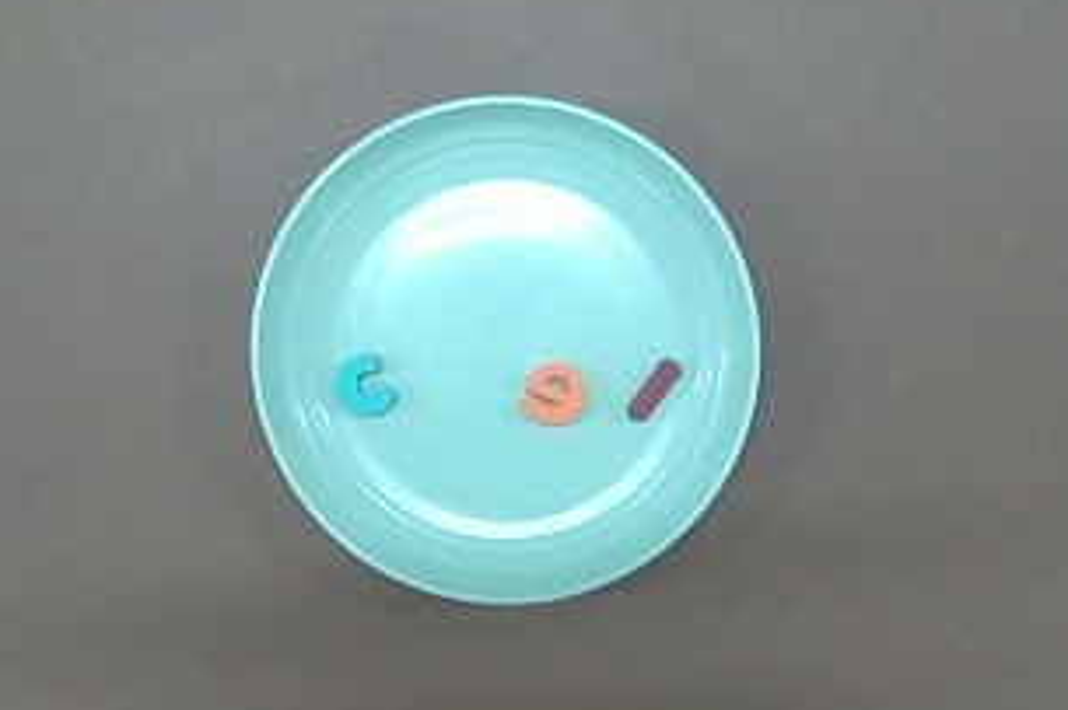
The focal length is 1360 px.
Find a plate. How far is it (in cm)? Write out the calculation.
Location: (484, 292)
Edges: (505, 96), (505, 603)
Span in the image = 603 - 96 = 507 px
Real span: about 19.8 cm
Distance from the camera = focal length * real span / span in the image = 1360 * 19.8 / 507 = 53.1 cm
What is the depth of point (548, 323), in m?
0.544
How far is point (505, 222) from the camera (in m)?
0.540
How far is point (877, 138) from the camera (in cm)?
54.3
